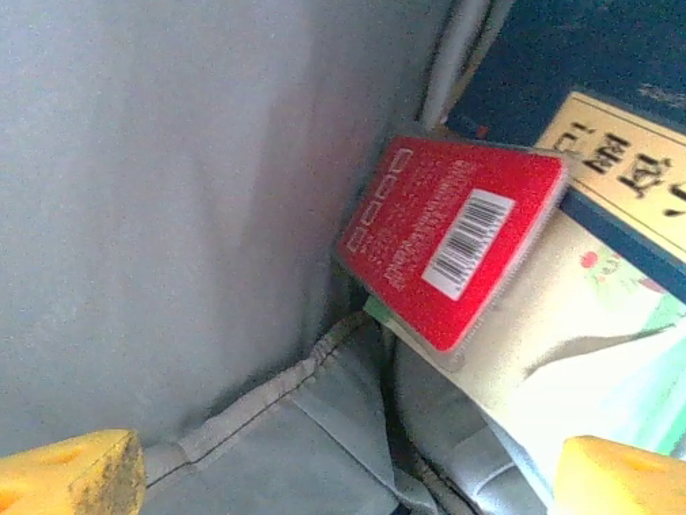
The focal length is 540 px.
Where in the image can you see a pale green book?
(605, 349)

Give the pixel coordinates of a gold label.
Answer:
(651, 166)

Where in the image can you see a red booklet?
(454,239)

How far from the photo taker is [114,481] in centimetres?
8.3

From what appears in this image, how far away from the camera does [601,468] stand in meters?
0.078

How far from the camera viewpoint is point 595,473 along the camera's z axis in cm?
7.9

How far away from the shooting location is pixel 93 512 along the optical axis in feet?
0.253

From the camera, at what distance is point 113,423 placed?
21.2 cm

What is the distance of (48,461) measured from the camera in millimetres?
78

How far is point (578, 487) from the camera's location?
0.281 ft

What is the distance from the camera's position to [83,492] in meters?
0.074
